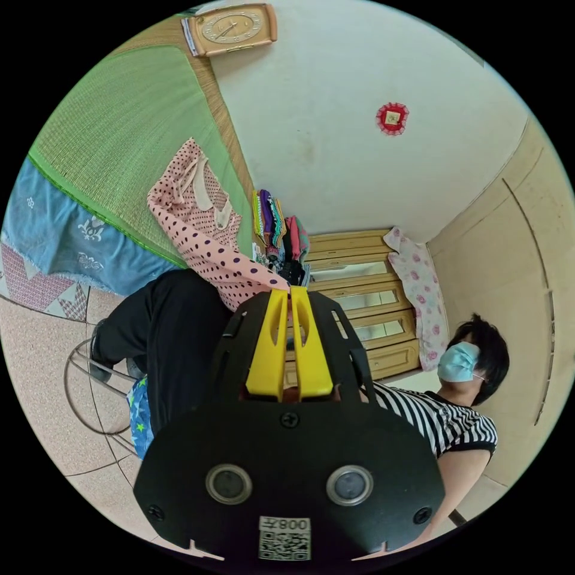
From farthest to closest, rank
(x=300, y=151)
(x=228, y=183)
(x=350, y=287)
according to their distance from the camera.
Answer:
(x=350, y=287) > (x=300, y=151) > (x=228, y=183)

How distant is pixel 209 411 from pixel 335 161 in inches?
65.48

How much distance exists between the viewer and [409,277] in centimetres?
188.1

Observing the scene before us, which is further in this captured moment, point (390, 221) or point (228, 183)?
point (390, 221)

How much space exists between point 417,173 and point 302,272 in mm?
1645

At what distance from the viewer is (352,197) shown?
1.598 meters

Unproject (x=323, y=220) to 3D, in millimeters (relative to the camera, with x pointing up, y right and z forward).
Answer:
(932, 410, 2004)

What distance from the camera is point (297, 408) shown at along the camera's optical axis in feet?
0.168

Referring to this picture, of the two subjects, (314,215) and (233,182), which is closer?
(233,182)

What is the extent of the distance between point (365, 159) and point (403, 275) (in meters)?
1.464

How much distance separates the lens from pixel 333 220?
202.2 cm

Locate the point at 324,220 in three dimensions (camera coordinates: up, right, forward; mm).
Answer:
(933, 426, 2005)

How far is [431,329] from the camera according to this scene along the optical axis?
5.501 ft

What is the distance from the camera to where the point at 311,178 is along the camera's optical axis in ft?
4.401

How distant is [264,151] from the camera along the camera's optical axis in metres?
1.025

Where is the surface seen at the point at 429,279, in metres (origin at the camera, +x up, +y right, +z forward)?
(0.198, 1.925, 1.874)

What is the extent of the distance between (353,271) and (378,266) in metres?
0.378

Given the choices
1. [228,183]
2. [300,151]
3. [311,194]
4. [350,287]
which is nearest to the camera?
[228,183]

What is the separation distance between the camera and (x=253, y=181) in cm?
131.8

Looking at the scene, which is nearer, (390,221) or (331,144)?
(331,144)

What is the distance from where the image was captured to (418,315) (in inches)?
67.72

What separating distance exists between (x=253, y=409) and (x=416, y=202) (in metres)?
2.513

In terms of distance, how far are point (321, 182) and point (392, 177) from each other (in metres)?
0.744
